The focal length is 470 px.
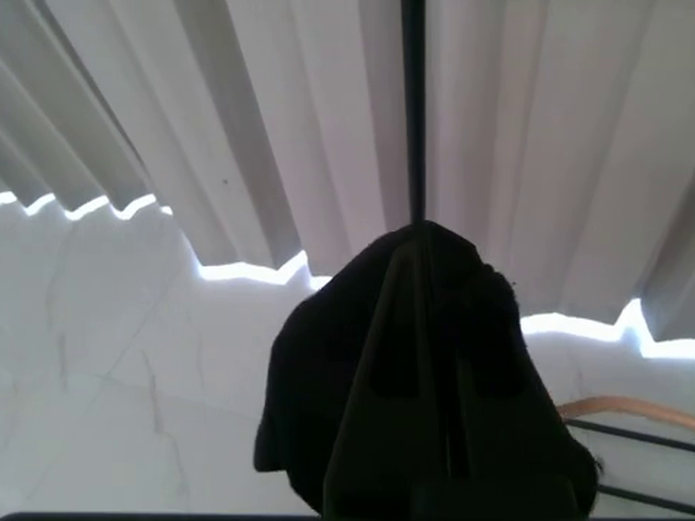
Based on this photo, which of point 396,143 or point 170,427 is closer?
point 396,143

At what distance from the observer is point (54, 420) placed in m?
1.32

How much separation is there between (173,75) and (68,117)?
51.0 cm

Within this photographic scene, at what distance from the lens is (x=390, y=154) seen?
3.468ft

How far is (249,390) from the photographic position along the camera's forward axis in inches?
51.08

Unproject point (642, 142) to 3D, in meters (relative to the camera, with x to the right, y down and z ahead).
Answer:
(0.553, -0.222, 0.842)

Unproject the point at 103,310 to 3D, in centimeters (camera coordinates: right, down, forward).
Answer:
(-73.2, 15.1, 149.2)

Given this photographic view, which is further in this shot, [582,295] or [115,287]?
[115,287]

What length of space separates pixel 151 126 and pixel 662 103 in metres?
1.09

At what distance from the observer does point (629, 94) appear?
2.574ft

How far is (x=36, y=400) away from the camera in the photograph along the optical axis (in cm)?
135.5

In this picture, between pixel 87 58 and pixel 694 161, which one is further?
pixel 87 58

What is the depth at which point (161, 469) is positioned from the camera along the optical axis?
121.2cm

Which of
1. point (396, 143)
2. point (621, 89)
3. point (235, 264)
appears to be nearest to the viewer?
point (621, 89)

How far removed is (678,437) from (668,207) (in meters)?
0.57

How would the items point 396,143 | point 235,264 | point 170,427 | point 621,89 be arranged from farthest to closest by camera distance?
point 235,264
point 170,427
point 396,143
point 621,89

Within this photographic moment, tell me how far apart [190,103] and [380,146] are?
1.392 ft

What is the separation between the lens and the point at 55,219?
1719 mm

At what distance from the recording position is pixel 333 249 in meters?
1.38

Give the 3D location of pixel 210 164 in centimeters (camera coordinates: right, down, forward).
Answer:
(-33.6, -24.0, 120.7)

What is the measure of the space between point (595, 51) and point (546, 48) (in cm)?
7.9

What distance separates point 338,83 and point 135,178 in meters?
0.84

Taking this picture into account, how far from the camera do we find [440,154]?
3.416 ft
